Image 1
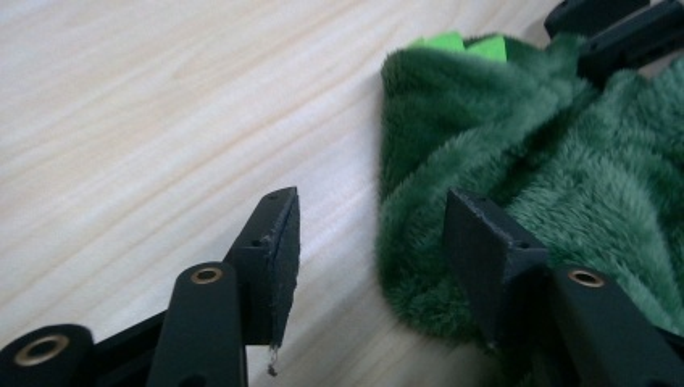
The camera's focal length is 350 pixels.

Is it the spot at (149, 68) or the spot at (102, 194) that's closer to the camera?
The spot at (102, 194)
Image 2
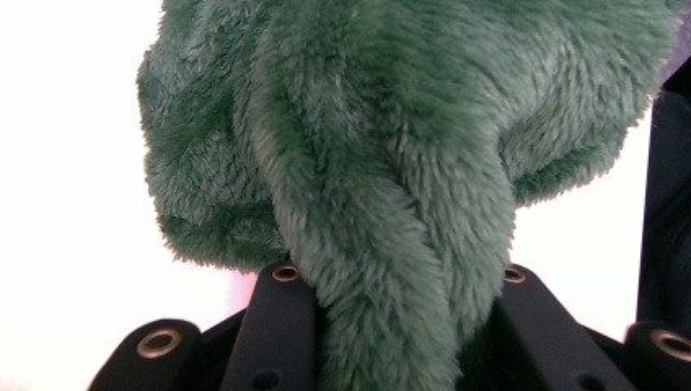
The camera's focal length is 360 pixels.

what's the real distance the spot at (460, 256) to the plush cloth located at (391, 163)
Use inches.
Around 0.9 inches
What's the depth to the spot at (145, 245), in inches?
Around 8.4 inches
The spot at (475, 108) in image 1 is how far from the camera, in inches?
Around 5.2 inches
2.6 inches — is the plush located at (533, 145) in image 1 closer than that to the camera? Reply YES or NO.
NO
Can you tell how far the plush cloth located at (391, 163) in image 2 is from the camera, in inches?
Around 2.9 inches
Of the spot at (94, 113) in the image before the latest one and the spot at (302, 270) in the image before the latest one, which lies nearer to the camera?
The spot at (302, 270) in the image before the latest one
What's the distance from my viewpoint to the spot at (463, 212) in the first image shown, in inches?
Around 3.5 inches
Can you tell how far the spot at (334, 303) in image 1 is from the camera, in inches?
Around 4.7 inches
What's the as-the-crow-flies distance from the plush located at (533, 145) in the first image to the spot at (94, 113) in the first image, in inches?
Around 7.2 inches
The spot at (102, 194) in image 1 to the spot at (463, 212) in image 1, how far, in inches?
Around 5.2 inches
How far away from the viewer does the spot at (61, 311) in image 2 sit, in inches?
Around 8.1 inches
